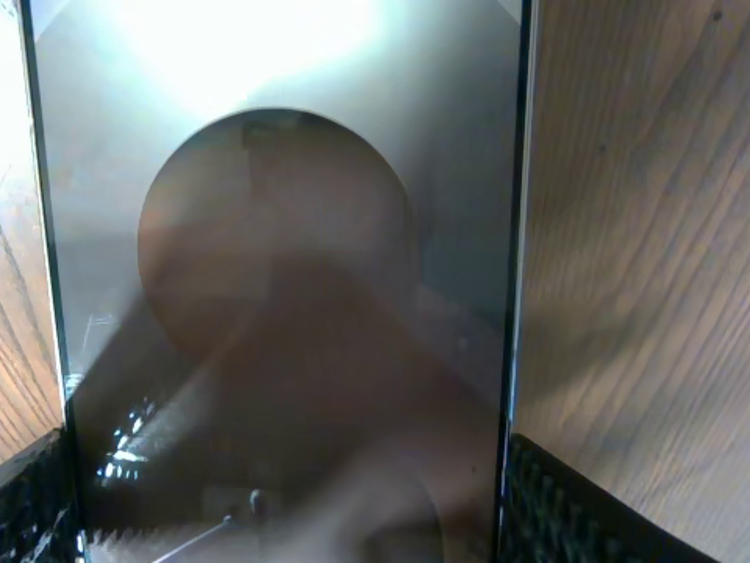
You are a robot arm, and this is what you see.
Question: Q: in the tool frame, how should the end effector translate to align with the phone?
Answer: 0.2 centimetres left, then 5.7 centimetres up

